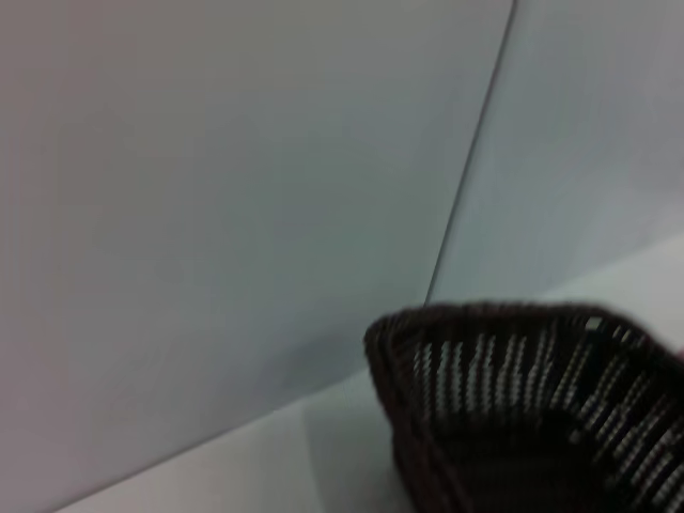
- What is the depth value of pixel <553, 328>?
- 47 centimetres
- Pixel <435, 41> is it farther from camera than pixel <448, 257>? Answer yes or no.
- no
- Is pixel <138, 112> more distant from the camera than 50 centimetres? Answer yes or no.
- no
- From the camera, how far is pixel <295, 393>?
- 47 centimetres
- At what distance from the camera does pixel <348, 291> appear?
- 44 centimetres
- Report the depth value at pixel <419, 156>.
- 41 centimetres
